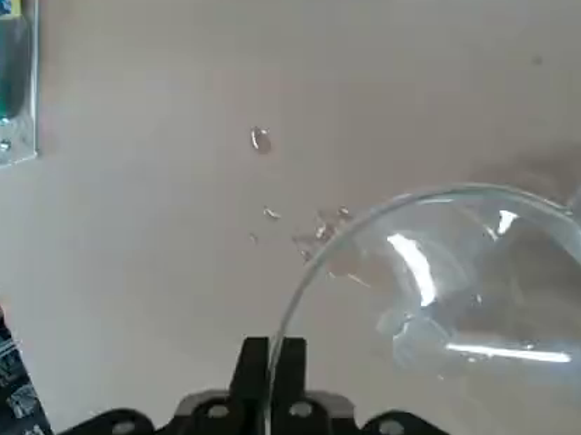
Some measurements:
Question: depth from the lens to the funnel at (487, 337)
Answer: Maybe 0.233 metres.

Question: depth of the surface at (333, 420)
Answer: Maybe 0.109 metres.

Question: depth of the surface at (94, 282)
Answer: Maybe 0.483 metres.

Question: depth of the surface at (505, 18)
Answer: Maybe 0.176 metres.

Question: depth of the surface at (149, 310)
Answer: Maybe 0.434 metres.

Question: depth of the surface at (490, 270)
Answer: Maybe 0.219 metres.

